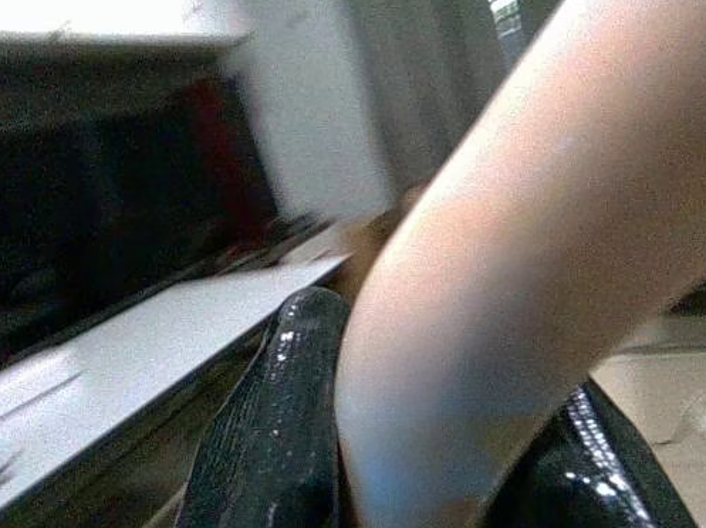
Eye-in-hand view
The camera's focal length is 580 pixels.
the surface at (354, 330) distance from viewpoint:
2.5 in.
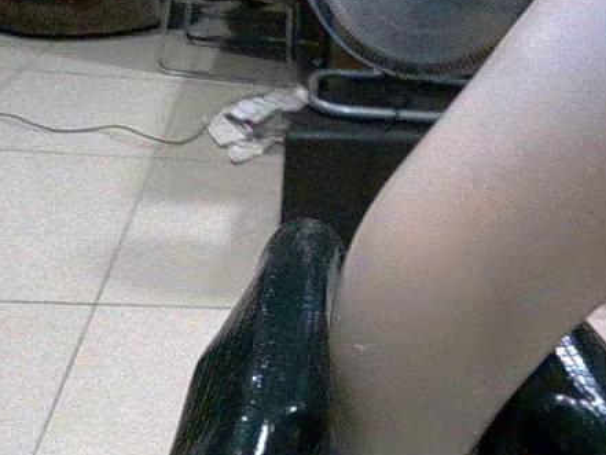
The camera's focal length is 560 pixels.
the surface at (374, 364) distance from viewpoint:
2.4 in.
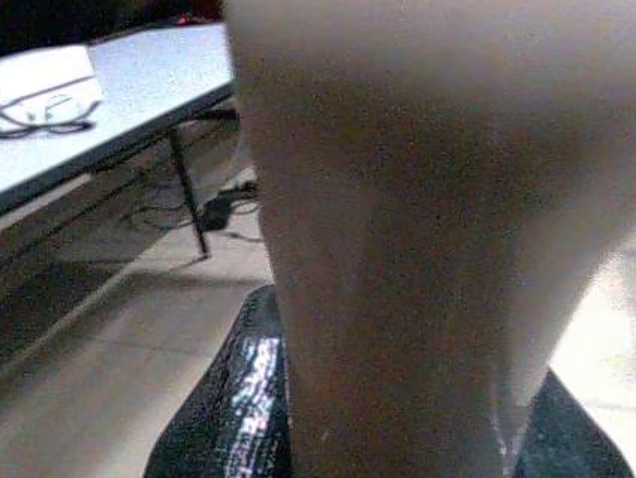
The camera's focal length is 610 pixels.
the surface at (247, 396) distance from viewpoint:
2.4 in.
